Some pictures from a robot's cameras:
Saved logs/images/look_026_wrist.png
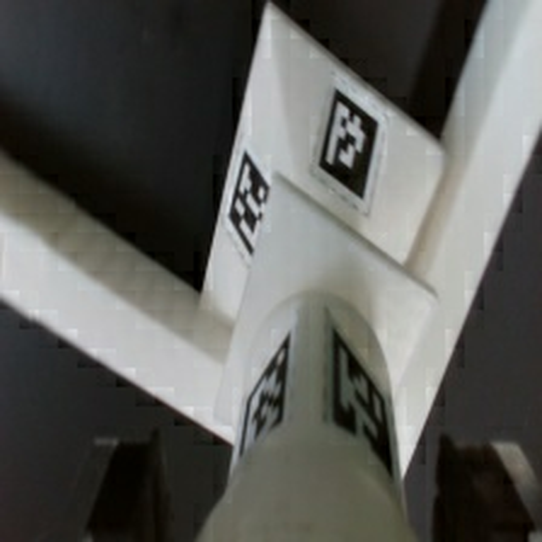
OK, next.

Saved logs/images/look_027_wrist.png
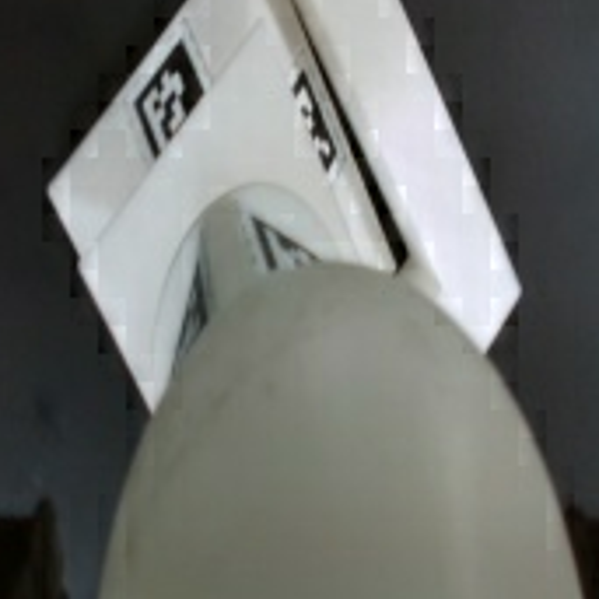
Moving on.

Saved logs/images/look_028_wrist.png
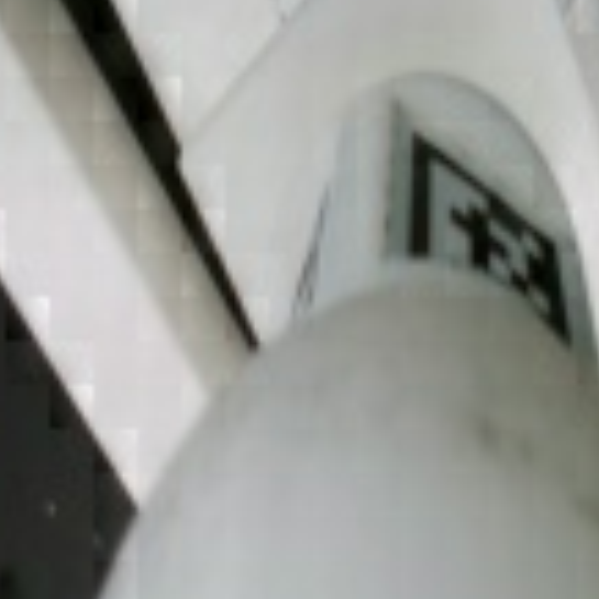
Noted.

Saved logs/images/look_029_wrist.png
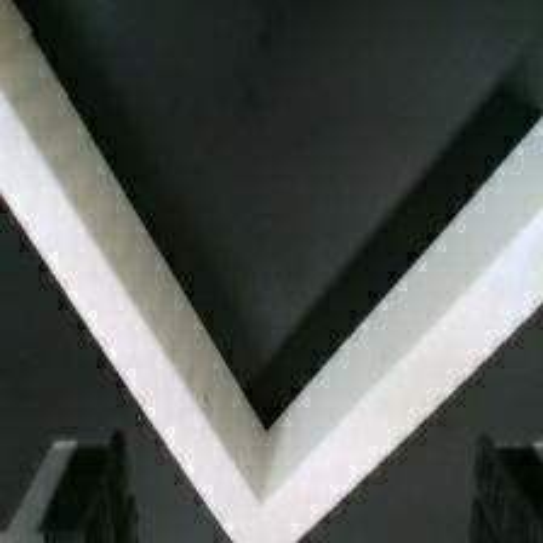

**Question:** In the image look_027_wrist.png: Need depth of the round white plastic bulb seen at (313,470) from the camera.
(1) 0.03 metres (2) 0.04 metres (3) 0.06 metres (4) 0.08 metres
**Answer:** (3) 0.06 metres

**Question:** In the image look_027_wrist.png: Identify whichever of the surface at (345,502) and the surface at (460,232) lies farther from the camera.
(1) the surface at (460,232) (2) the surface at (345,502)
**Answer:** (1) the surface at (460,232)

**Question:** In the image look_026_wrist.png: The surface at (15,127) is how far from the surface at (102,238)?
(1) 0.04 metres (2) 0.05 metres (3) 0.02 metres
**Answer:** (2) 0.05 metres

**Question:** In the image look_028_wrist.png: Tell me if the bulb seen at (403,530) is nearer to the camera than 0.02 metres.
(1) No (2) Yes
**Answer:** (1) No

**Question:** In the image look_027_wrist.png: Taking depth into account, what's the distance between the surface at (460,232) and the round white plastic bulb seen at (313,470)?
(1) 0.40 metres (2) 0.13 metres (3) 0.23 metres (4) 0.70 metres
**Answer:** (2) 0.13 metres

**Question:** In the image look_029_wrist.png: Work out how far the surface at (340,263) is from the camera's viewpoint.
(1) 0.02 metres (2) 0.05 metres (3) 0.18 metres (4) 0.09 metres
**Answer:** (3) 0.18 metres

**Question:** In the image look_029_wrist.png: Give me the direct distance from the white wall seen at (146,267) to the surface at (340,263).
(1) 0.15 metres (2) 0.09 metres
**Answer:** (2) 0.09 metres

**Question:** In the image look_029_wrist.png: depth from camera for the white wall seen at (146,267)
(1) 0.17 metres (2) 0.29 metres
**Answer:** (1) 0.17 metres

